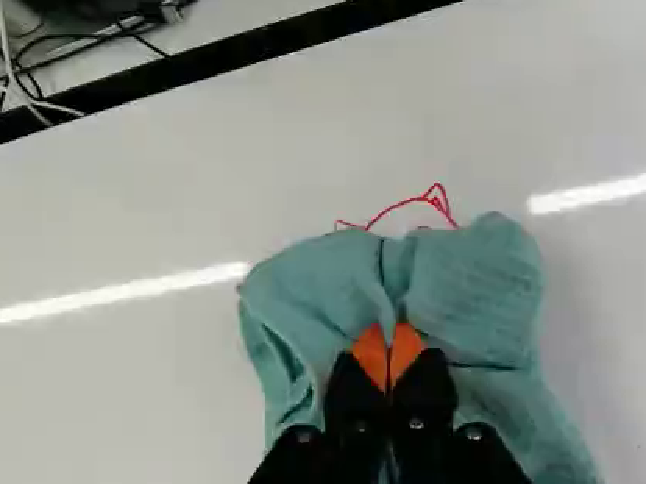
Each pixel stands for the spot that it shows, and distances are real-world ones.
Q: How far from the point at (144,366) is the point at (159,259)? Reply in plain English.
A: A string stretched from the point at (159,259) to the point at (144,366) would measure 7.4 cm.
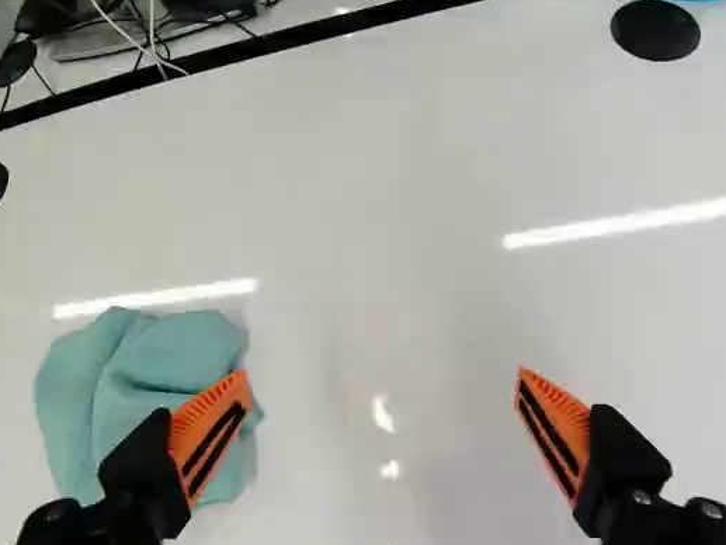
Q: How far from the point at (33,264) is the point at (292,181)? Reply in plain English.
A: A string stretched from the point at (292,181) to the point at (33,264) would measure 31.7 cm.
